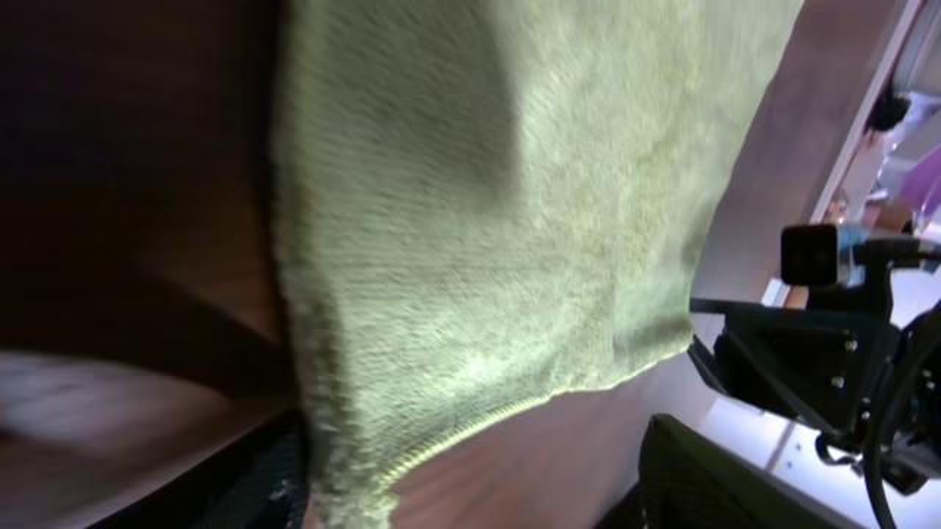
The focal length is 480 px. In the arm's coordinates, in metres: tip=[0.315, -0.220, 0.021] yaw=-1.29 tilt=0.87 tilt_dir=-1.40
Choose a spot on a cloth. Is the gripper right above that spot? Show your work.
Cloth: at (510, 131)
Going straight down, the gripper lands at: (377, 369)
Error right in the image ≈ 0.048 m
Error up in the image ≈ 0.044 m
Image right, in the arm's axes = (cos(yaw), sin(yaw)) = (cos(-1.29), sin(-1.29)) = (0.277, -0.961)
Image up, in the arm's axes = (-sin(yaw), cos(yaw)) = (0.961, 0.277)
Move = error right · image right + error up · image up = 0.048 · (0.277, -0.961) + 0.044 · (0.961, 0.277) = (0.056, -0.034) m
New position = tip + move = (0.315, -0.220) + (0.056, -0.034) = (0.371, -0.254) m
Distance to move = √(0.056² + (-0.034)²) = 0.066 m
Lined up (within 0.02 m)? 0.066 ≥ 0.02, so no
